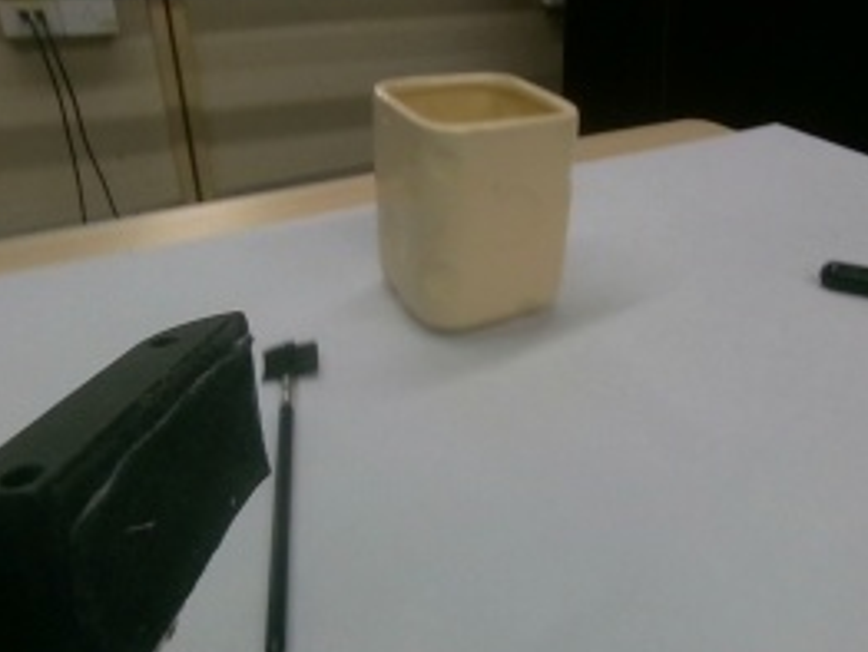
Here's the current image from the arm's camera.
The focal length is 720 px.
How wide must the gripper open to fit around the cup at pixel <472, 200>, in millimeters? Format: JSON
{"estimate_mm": 94}

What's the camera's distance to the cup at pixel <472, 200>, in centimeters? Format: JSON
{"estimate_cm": 32.2}

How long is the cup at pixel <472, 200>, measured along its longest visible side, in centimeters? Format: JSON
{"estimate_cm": 13.4}

